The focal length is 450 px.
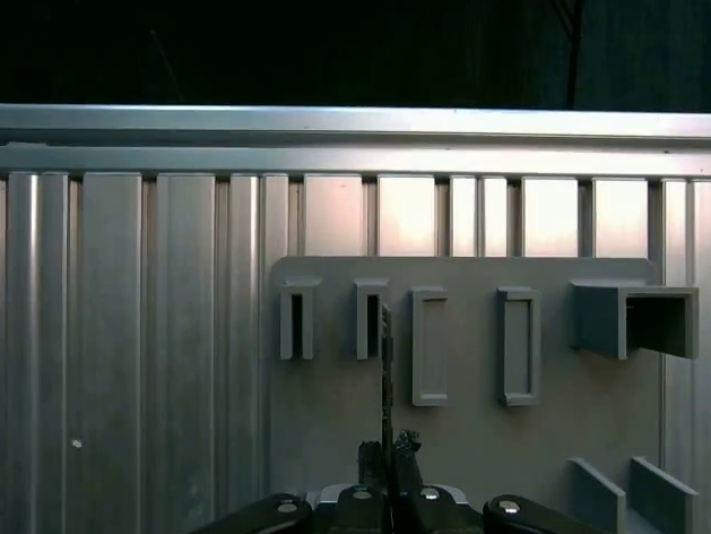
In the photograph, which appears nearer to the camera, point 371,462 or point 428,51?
point 371,462

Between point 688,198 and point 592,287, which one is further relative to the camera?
point 688,198

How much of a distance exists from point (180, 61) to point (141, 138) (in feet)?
3.127

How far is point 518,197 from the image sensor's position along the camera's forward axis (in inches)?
9.79

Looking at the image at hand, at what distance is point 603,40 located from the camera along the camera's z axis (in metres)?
1.093

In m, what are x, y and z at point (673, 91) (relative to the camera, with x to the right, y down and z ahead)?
(0.782, -0.433, 1.094)

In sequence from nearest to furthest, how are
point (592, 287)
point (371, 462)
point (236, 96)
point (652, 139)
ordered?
point (371, 462) < point (592, 287) < point (652, 139) < point (236, 96)

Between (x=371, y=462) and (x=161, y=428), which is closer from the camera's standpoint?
(x=371, y=462)

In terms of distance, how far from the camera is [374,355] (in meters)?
0.228

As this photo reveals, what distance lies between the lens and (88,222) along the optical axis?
238 millimetres

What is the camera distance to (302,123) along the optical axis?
0.242 meters

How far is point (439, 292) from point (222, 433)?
0.137 metres

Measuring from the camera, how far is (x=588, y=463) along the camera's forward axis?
0.777 feet

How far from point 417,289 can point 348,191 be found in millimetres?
64

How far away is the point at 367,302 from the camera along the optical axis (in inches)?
8.65

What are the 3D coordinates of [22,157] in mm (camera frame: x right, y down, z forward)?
(-178, -58, 238)

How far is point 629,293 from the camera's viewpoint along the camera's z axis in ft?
0.657

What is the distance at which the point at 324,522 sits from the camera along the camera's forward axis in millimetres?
98

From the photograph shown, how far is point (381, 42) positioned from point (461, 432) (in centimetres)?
104.3

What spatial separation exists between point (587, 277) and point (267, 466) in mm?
199

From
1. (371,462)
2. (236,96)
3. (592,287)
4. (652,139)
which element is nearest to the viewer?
(371,462)

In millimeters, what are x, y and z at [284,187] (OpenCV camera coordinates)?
(-38, -43, 241)

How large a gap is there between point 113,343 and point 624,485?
0.284m
